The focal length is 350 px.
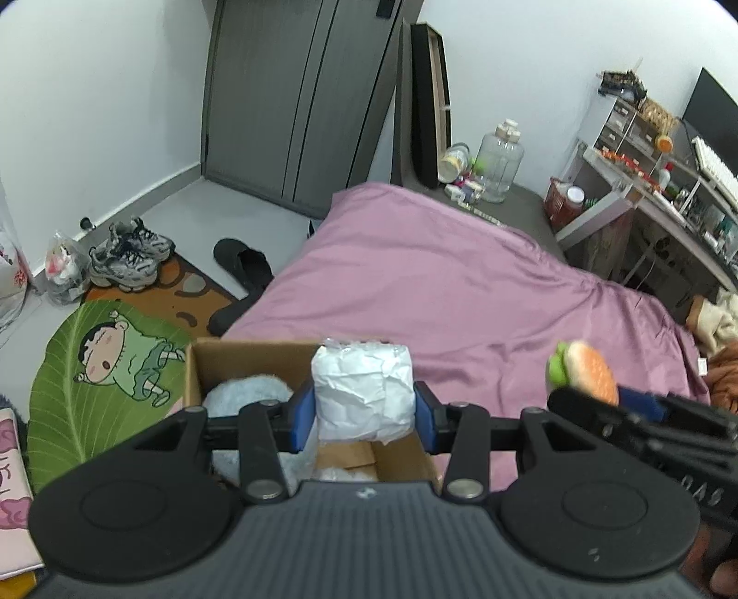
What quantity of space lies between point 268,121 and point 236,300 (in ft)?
2.420

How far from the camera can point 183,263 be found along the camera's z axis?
3.353 feet

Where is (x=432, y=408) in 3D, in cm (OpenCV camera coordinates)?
(2.3, 3.5, 11.3)

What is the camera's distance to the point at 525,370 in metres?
0.411

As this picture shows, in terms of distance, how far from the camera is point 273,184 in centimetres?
135.5

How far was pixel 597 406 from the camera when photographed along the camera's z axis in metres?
0.129

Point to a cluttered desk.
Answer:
(659,194)

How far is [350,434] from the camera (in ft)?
0.430

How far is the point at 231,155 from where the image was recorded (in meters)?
1.325

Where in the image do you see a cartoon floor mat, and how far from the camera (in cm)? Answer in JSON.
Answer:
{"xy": [106, 363], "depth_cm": 70.7}

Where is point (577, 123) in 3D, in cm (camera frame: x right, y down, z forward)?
(68.4, -59.2, 83.2)

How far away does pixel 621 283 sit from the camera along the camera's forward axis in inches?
36.33

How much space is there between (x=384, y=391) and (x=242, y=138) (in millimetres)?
1442

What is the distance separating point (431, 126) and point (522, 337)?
0.538 m

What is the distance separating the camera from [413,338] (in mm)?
400

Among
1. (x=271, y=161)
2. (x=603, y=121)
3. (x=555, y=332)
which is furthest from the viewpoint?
(x=271, y=161)

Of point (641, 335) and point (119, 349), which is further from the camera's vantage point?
point (119, 349)

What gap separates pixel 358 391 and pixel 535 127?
3.715 feet
